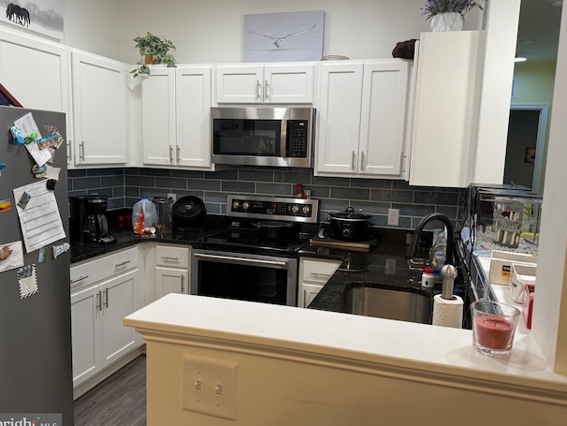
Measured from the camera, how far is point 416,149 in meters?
2.69

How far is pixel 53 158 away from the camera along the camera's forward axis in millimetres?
2103

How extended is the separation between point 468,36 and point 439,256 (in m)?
1.28

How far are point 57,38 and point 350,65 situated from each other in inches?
78.8

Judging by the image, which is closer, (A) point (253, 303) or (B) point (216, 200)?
(A) point (253, 303)

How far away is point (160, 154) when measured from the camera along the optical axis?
11.0ft

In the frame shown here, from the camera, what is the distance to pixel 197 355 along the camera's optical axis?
0.89 m

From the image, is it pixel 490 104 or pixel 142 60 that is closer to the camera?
pixel 490 104

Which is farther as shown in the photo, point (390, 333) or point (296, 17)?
point (296, 17)

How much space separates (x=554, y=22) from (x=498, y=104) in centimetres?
202

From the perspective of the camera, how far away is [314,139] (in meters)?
3.01

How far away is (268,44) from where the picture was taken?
330 centimetres

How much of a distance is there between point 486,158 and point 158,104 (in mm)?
2271

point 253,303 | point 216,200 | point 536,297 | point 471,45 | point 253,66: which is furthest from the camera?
point 216,200

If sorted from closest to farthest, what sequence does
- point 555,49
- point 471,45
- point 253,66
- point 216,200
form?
point 471,45 → point 253,66 → point 216,200 → point 555,49

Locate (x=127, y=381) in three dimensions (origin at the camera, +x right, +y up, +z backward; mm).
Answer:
(-1020, -1103, -2918)

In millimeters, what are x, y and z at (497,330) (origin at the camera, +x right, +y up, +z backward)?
(368, -203, -760)

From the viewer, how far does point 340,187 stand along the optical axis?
333 cm

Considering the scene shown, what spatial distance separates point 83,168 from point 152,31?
1359 millimetres

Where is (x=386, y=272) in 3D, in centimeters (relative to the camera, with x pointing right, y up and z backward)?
(55, -32, -234)

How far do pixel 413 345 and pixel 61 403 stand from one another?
2.12 m

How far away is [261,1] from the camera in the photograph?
3313 mm

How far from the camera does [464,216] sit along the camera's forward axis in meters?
2.65
